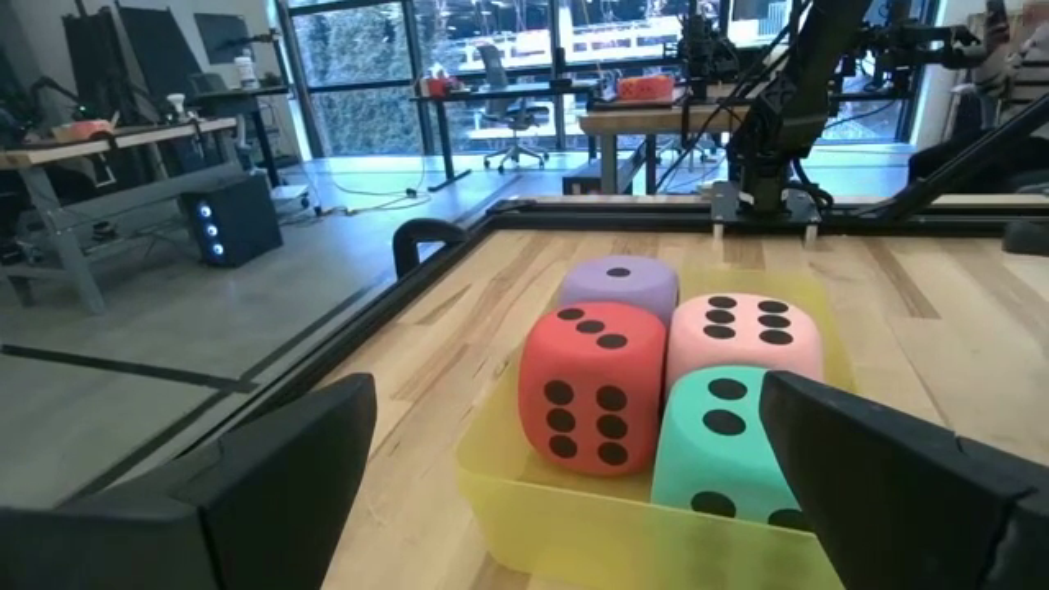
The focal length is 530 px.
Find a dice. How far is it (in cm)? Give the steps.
Location: (595, 344)
Edges: (583, 472), (597, 304)
Apparent size = √((597 - 583)² + (472 - 304)²) = 169 px
Real size ≈ 10.0 cm
Distance from the camera = focal length · real size / apparent size = 530 · 10.0 / 169 = 31.4 cm
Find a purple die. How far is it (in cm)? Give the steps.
Location: (620, 279)
Edges: (567, 274), (678, 296)
Apparent size = √((678 - 567)² + (296 - 274)²) = 113 px
Real size ≈ 7.9 cm
Distance from the camera = focal length · real size / apparent size = 530 · 7.9 / 113 = 37.1 cm
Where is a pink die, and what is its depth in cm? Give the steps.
Location: (733, 328)
Edges: (670, 343), (818, 333)
Apparent size = √((818 - 670)² + (343 - 333)²) = 148 px
Real size ≈ 8.0 cm
Distance from the camera = focal length · real size / apparent size = 530 · 8.0 / 148 = 28.6 cm
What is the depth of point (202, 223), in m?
3.306
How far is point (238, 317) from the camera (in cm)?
268.8
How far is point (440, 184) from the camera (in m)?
4.669
